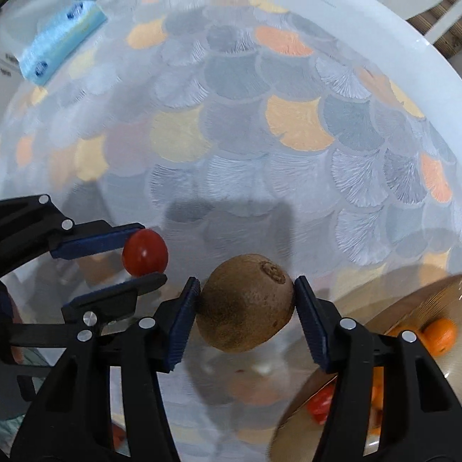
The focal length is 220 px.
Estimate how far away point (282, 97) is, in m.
0.149
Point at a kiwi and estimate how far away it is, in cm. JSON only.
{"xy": [246, 302], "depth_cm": 9.8}
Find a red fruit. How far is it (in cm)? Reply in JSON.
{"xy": [321, 403], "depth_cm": 13.3}
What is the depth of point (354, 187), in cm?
15.1
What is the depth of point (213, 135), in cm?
15.3
